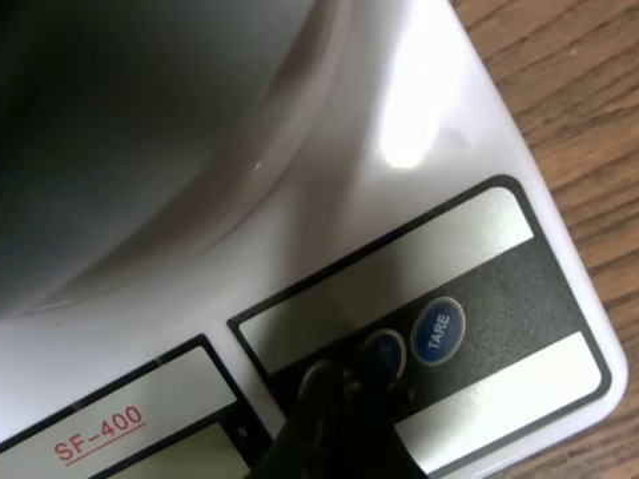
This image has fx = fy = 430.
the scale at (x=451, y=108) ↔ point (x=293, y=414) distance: 65 millimetres
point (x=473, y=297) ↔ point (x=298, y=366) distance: 40 millimetres
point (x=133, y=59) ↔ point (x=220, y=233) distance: 42 millimetres
